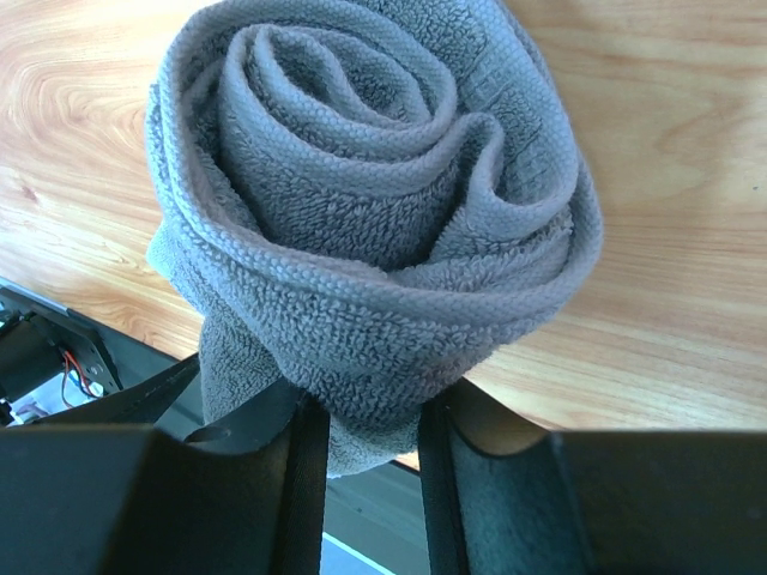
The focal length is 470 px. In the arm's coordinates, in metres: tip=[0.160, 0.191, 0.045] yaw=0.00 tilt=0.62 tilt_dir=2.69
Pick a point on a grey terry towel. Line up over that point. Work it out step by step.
Grey terry towel: at (374, 186)
Where the gripper would land: (424, 296)
Offset right in the picture ≈ 0.013 m, ignoring height (the point only appears left of the landing spot because of the viewpoint)
Offset up in the picture ≈ 0.066 m
Picture right, in the arm's axes = (cos(yaw), sin(yaw)) = (cos(0.00), sin(0.00)) = (1.000, 0.000)
Picture up, in the arm's axes = (-sin(yaw), cos(yaw)) = (0.000, 1.000)
Move = offset right * picture right + offset up * picture up = 0.013 * (1.000, 0.000) + 0.066 * (0.000, 1.000) = (0.013, 0.066) m
Goal = tip + move = (0.160, 0.191) + (0.013, 0.066) = (0.173, 0.257) m
Length of the move = sqrt(0.013^2 + 0.066^2) = 0.067 m
Lined up before moving (within 0.02 m)? 0.067 >= 0.02, so no
